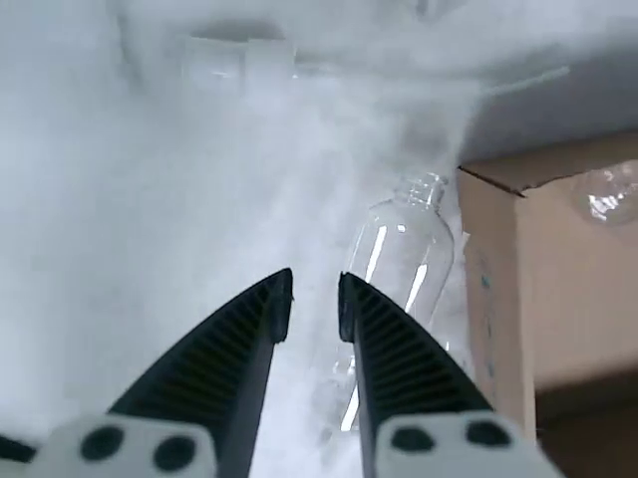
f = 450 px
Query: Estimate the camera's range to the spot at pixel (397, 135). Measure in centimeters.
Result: Close to 19.2 cm.
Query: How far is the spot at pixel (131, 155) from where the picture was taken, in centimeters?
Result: It's 18.5 cm away.
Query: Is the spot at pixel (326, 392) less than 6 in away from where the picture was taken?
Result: No
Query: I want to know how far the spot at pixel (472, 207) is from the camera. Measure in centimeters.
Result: The camera is 19.3 cm from the spot at pixel (472, 207).
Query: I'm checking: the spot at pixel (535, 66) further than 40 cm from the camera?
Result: No
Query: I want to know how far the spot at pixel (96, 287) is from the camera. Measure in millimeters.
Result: 201 mm or so.
